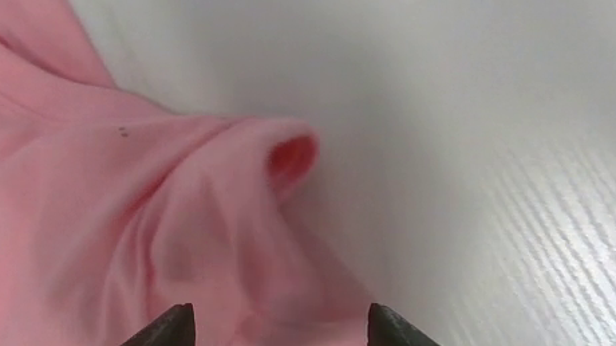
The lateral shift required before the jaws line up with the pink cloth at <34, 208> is 10 centimeters to the left.
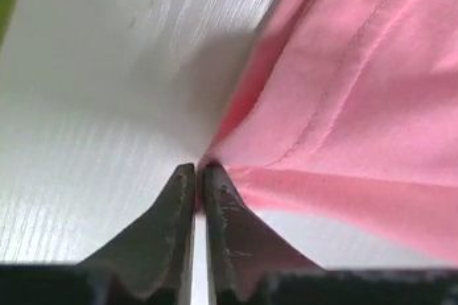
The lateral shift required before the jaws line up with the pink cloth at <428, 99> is 7 centimeters to the right.
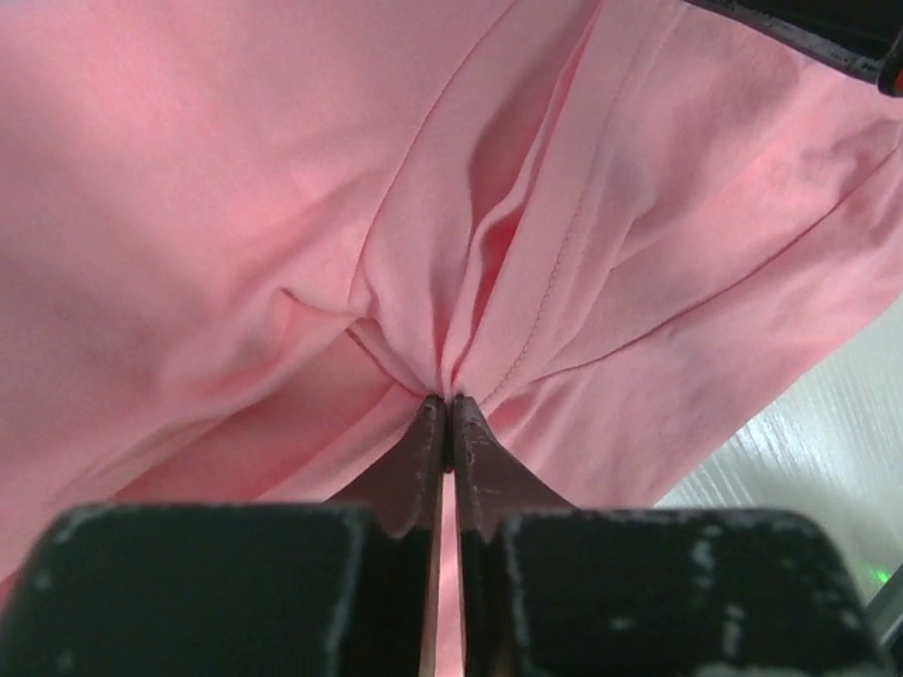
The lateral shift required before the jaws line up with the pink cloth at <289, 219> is 4 centimeters to the left.
